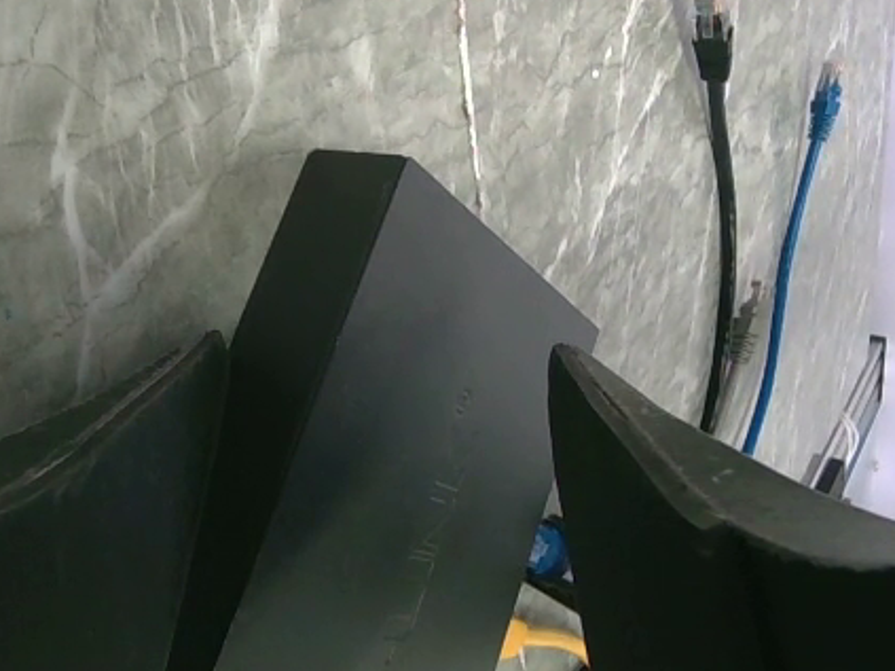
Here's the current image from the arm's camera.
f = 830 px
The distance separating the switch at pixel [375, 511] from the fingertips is 3.1 cm.
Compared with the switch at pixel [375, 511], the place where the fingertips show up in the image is higher.
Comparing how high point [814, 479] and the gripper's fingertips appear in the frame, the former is lower.
